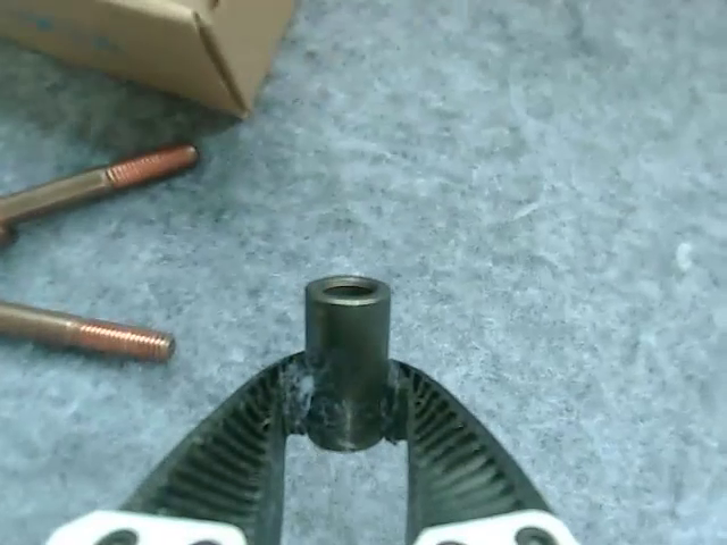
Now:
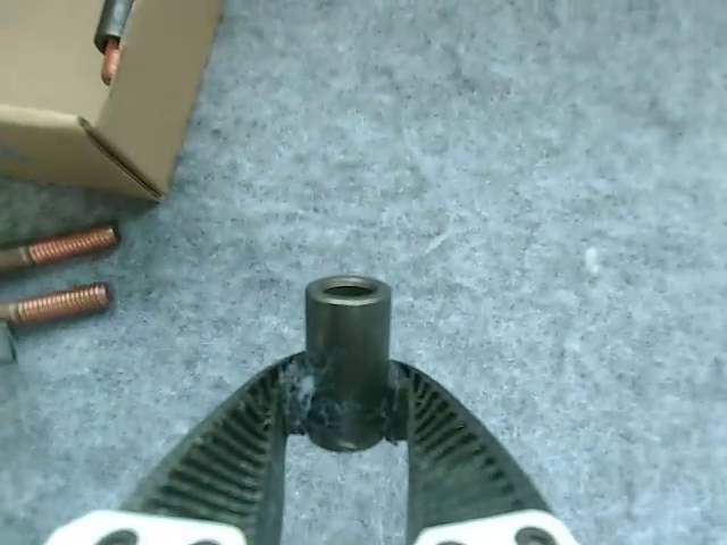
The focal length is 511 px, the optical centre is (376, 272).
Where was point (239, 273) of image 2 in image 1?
[316, 208]
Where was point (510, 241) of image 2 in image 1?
[602, 221]
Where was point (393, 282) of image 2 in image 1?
[473, 244]
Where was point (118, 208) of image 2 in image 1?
[198, 119]
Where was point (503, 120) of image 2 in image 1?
[616, 93]
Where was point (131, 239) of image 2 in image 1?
[209, 153]
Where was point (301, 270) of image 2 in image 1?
[381, 216]
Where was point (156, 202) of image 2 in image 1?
[239, 119]
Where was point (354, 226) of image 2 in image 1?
[443, 179]
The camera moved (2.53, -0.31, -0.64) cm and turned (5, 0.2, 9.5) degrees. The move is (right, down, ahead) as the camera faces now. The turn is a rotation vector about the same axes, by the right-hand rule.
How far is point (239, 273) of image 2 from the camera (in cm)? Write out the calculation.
Match in image 1: (316, 208)
Lens distortion: small
Corrected for the turn = (316, 208) rotated by (-5, -0.2, -9.5) degrees = (309, 264)
Disparity in x = 309 - 239 = 70 px
Pixels from centre = 309 - 376 = -67 px
Depth = (focal length · move right - pixels from centre · move ahead) / disparity = (511 · 2.53 - (-67) · (-0.64)) / 70 = (1292.83 - 42.88) / 70 = 1249.95 / 70 = 17.9 cm
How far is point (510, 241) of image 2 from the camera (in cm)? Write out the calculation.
Match in image 1: (602, 221)
Lens distortion: small
Corrected for the turn = (602, 221) rotated by (-5, -0.2, -9.5) degrees = (590, 230)
Disparity in x = 590 - 510 = 80 px
Pixels from centre = 590 - 376 = 214 px
Depth = (focal length · move right - pixels from centre · move ahead) / disparity = (511 · 2.53 - 214 · (-0.64)) / 80 = (1292.83 - (-136.96)) / 80 = 1429.79 / 80 = 17.9 cm
